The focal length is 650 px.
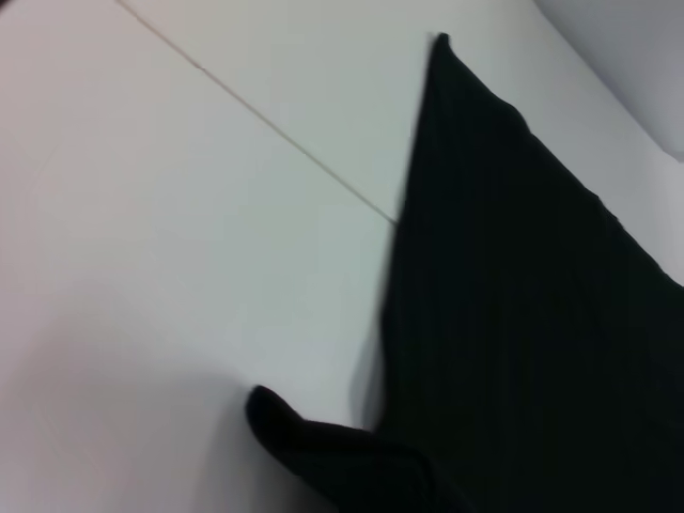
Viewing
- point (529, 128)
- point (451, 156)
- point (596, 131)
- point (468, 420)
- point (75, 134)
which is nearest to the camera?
point (75, 134)

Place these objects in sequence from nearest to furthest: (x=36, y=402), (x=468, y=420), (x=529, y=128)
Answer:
(x=36, y=402) < (x=468, y=420) < (x=529, y=128)

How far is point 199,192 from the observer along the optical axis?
320mm

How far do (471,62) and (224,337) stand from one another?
17.88 inches

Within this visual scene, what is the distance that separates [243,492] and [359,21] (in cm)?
38.2

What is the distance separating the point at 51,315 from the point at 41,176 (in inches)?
2.38

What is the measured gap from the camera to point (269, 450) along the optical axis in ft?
0.917

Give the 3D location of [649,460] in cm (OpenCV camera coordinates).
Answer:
(24.5, 15.6, 51.3)

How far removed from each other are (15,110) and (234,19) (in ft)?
0.571

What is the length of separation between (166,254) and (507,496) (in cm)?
23.4

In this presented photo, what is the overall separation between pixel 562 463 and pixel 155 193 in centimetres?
31.0

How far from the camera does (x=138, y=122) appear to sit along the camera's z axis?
314 mm

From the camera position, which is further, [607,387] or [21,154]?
[607,387]

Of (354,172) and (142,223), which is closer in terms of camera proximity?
(142,223)

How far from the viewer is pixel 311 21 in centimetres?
46.7

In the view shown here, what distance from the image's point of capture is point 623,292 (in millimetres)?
631

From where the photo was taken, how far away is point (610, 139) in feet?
2.761

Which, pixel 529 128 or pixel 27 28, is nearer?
pixel 27 28

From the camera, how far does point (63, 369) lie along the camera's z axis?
0.237 meters

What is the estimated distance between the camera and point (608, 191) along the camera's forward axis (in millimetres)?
745

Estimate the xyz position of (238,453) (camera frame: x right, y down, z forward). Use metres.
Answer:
(-0.040, 0.080, 0.271)

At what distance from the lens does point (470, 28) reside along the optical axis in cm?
68.1

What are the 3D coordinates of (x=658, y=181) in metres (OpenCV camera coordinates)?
(0.447, -0.110, 0.909)
